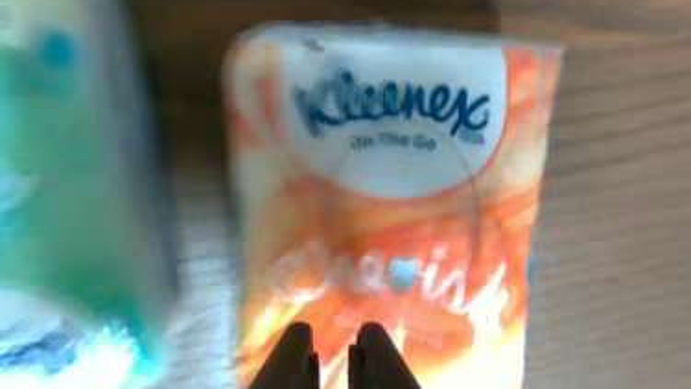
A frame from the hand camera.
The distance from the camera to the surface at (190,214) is 12.5 cm.
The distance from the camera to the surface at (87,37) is 8.9 cm.
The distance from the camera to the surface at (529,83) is 9.5 cm.
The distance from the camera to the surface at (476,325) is 10.6 cm.
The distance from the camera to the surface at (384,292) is 10.3 cm.
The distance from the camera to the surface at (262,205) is 9.7 cm.
